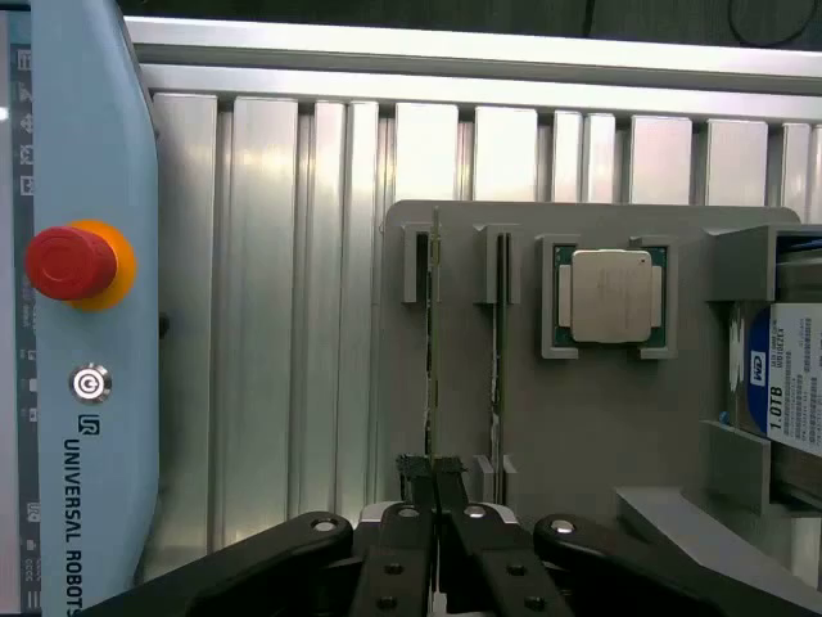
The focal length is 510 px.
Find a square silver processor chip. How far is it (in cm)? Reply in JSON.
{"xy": [612, 282], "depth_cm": 23.3}
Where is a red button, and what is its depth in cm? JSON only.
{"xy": [69, 262], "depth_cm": 19.0}
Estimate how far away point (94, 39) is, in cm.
20.6
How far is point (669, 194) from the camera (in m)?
0.255
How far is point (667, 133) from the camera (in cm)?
25.5
